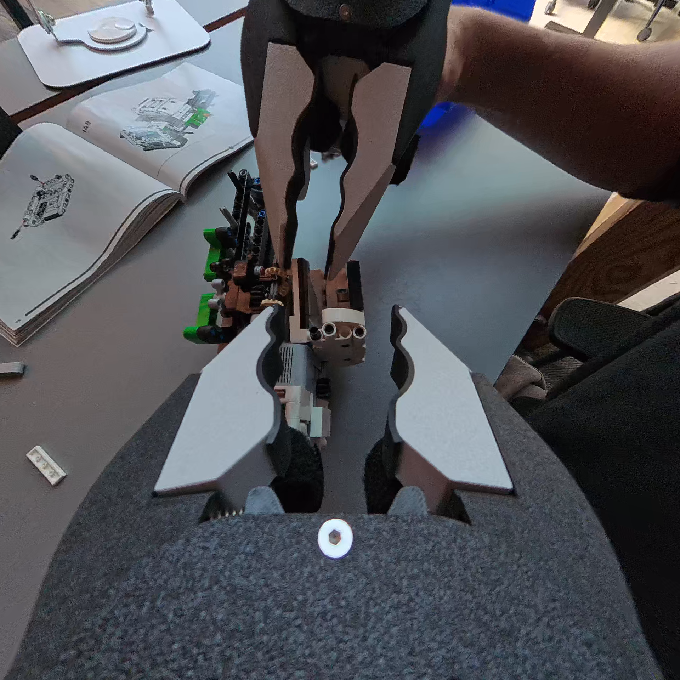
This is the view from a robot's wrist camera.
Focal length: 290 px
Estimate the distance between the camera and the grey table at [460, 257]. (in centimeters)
27.9 centimeters
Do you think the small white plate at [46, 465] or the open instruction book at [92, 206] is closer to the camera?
the small white plate
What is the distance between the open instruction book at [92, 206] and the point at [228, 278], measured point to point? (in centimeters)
20.8 centimeters
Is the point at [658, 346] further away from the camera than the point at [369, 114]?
yes
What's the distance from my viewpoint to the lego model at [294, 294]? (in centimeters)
16.2 centimeters
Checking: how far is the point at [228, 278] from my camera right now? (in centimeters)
17.4 centimeters
